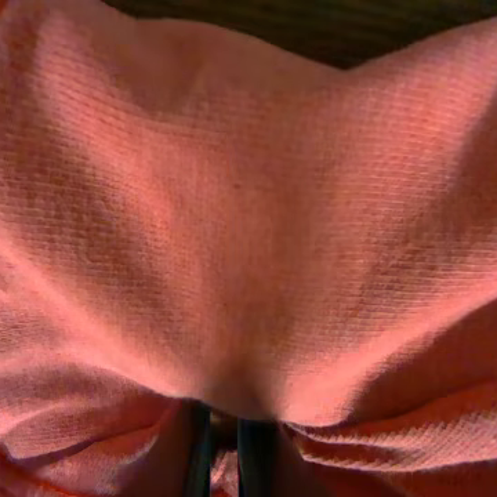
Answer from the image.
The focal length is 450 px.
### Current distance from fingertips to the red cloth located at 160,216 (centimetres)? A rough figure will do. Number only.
4

